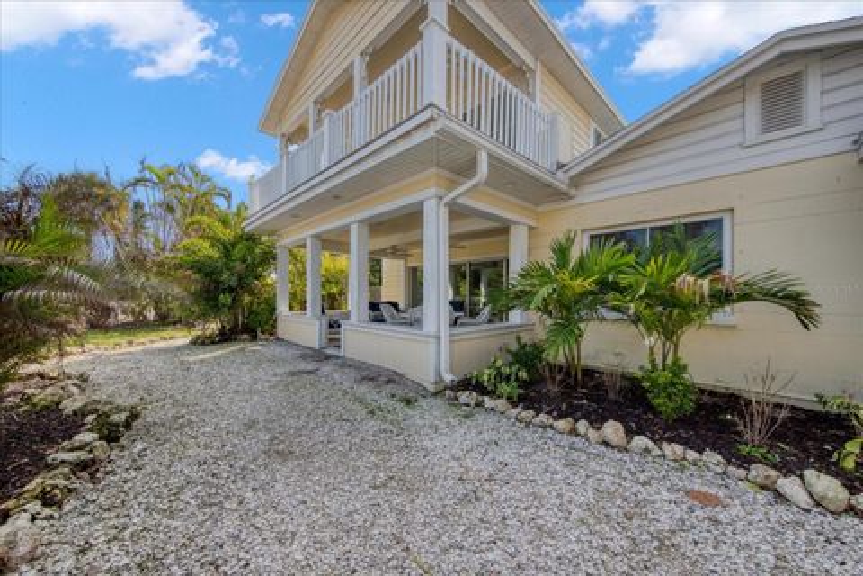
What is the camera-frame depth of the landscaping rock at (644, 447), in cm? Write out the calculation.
Opposite edges: (627, 446), (662, 453)
Physical size across the view ≈ 34.8 cm
Size in pixels = √((662 - 627)² + (453 - 446)²) = 36 px
Focal length ≈ 360 px
Depth = focal length · physical size / size in pixels = 360 · 34.8 / 36 = 348.0 cm
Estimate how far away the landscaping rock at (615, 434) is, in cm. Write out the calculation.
Opposite edges: (613, 420), (613, 447)
Physical size across the view ≈ 27.8 cm
Size in pixels = 447 - 420 = 27 px
Depth = focal length · physical size / size in pixels = 360 · 27.8 / 27 = 370.7 cm
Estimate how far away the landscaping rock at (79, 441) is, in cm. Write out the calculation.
Opposite edges: (64, 450), (96, 432)
Physical size across the view ≈ 34.3 cm
Size in pixels = √((96 - 64)² + (450 - 432)²) = 37 px
Depth = focal length · physical size / size in pixels = 360 · 34.3 / 37 = 333.7 cm
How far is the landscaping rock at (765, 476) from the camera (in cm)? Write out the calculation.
Opposite edges: (748, 469), (776, 482)
Physical size across the view ≈ 24.9 cm
Size in pixels = √((776 - 748)² + (482 - 469)²) = 31 px
Depth = focal length · physical size / size in pixels = 360 · 24.9 / 31 = 289.2 cm
